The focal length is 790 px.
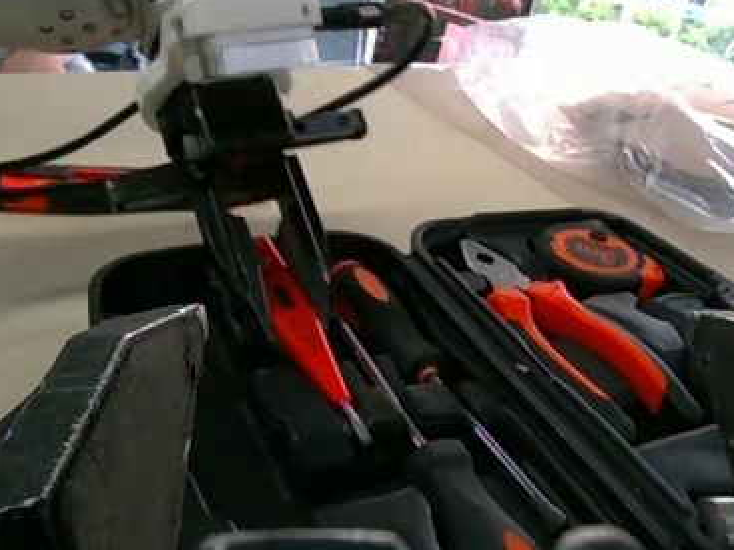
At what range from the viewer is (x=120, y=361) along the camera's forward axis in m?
0.075

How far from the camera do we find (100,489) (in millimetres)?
65

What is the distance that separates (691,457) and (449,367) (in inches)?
3.79

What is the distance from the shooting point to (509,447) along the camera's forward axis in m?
0.280

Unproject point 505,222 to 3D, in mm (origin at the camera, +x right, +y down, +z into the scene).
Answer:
(76, -29, 433)

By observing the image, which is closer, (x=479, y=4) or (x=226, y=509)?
(x=226, y=509)

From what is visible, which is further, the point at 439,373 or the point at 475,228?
the point at 475,228

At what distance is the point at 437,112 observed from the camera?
0.674m

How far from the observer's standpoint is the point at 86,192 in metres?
0.391

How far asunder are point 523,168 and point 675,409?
0.314 m

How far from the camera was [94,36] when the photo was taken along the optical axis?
0.333 metres

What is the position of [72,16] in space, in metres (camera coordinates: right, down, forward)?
(-0.118, -0.103, 0.324)

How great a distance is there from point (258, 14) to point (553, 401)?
0.564ft

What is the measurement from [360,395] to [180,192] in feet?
0.412

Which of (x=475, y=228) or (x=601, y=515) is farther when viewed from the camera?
(x=475, y=228)

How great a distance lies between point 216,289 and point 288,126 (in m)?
0.074

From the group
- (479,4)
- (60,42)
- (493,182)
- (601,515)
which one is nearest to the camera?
(601,515)

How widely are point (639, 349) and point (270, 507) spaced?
6.65 inches

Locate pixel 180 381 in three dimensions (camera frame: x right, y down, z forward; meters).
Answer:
(-0.022, 0.013, 0.094)

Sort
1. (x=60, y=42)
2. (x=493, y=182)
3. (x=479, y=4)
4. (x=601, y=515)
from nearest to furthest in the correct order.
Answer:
(x=601, y=515) → (x=60, y=42) → (x=493, y=182) → (x=479, y=4)

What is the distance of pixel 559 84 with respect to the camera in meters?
0.636

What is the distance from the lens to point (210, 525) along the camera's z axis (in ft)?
0.693

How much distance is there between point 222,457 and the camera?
0.902 ft
